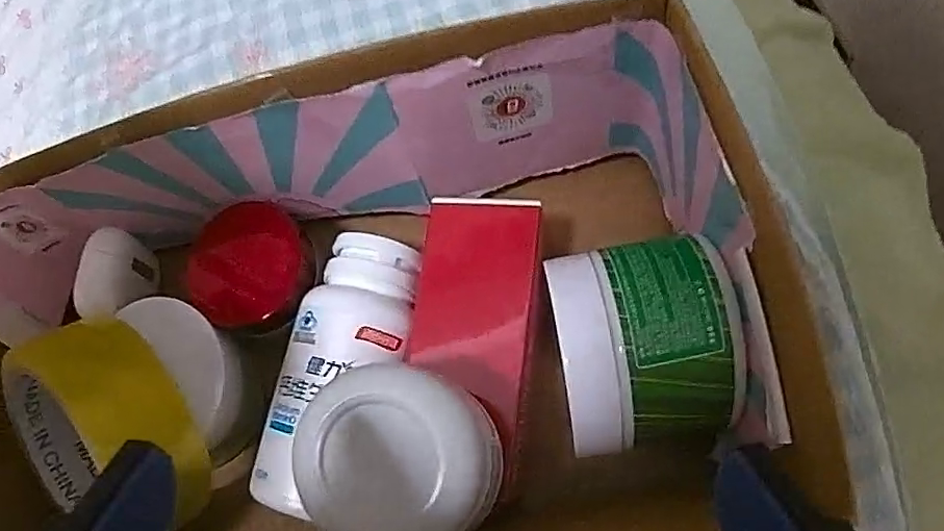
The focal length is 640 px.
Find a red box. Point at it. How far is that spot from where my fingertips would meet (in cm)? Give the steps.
Where the fingertips would meet: pixel (446, 444), depth ≈ 12.9 cm
Red box: pixel (478, 285), depth ≈ 21.6 cm
Forward = object depth − fingertip depth = 21.6 − 12.9 = 8.7 cm
Right of the fingertips ≈ 1.1 cm
Down from the fingertips ≈ -3.1 cm
Distance = √(forward² + right² + down²) = √(8.7² + 1.1² + (-3.1)²) = 9.3 cm
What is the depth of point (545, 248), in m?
0.257
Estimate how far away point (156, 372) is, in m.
0.207
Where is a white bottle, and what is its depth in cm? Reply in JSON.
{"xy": [356, 319], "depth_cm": 21.9}
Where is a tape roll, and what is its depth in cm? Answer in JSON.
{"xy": [84, 389], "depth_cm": 18.9}
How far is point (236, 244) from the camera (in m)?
0.243
